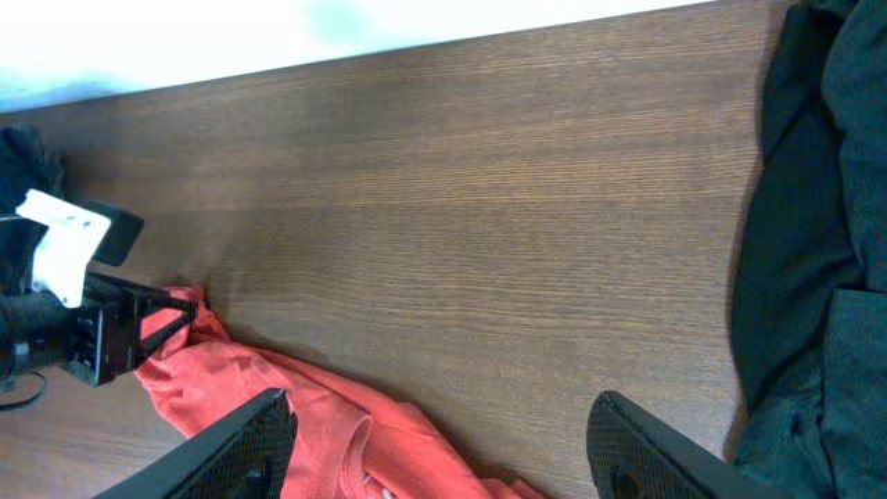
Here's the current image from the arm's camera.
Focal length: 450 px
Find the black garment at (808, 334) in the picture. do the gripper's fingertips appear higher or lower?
lower

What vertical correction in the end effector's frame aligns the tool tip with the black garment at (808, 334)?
down 0.092 m

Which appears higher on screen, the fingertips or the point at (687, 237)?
the point at (687, 237)

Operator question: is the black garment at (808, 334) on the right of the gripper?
yes

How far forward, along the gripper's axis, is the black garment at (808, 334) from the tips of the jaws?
~0.159 m

